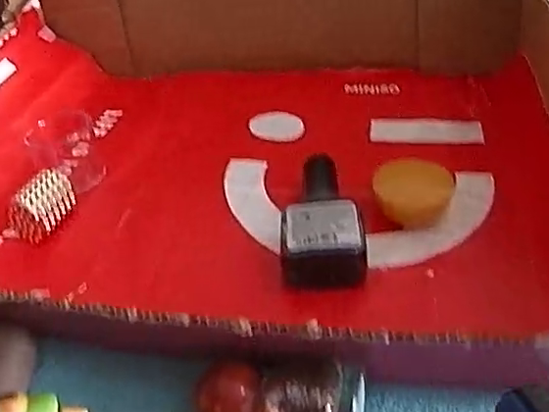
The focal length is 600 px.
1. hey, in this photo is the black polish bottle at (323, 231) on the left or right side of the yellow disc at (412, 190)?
left
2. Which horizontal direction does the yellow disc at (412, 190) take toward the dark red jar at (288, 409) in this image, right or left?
left
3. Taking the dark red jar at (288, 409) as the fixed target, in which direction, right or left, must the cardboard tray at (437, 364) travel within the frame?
left
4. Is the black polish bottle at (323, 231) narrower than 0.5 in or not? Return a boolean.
false
